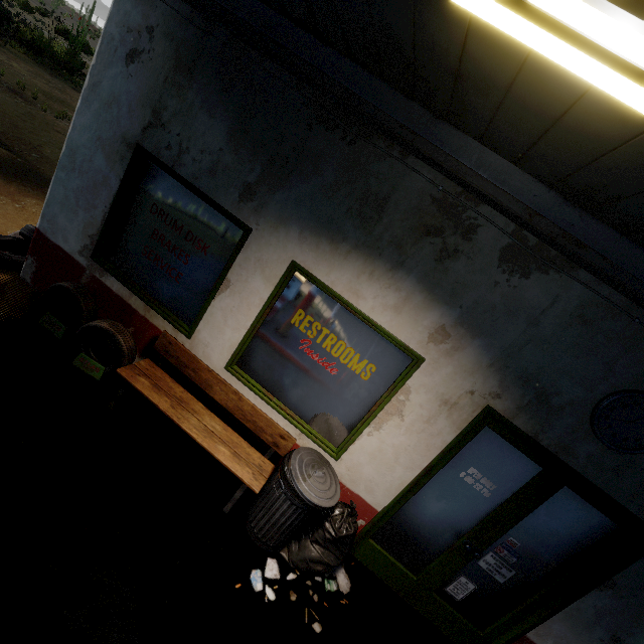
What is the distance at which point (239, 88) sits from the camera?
3.31 meters

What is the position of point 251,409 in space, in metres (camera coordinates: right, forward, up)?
(-0.83, 3.75, -1.01)

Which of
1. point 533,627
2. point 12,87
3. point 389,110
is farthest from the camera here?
point 12,87

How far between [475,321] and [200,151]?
340cm

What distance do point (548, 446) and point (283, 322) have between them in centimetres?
295

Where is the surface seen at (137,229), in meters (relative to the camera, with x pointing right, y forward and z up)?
(-2.30, 4.00, 1.14)

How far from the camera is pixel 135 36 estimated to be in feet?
11.5

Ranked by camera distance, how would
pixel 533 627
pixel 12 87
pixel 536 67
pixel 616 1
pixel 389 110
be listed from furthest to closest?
pixel 12 87
pixel 533 627
pixel 389 110
pixel 536 67
pixel 616 1

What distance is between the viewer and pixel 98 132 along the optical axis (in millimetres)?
3852

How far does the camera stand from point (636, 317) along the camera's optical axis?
108 inches

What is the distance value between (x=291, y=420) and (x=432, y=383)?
1653 millimetres

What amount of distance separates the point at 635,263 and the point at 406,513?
3.30 m

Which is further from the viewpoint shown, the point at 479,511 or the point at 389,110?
the point at 479,511

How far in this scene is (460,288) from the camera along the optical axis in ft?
10.1

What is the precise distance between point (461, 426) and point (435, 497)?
97 cm

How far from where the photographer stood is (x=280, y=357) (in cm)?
378

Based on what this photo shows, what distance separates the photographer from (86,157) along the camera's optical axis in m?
3.96

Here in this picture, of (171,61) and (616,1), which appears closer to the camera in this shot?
(616,1)

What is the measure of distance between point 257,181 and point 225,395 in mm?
2439

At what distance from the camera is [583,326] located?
2857 millimetres

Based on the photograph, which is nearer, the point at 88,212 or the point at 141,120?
the point at 141,120

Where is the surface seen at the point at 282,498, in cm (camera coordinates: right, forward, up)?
(-40, 321, -176)

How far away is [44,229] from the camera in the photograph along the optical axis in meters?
4.34
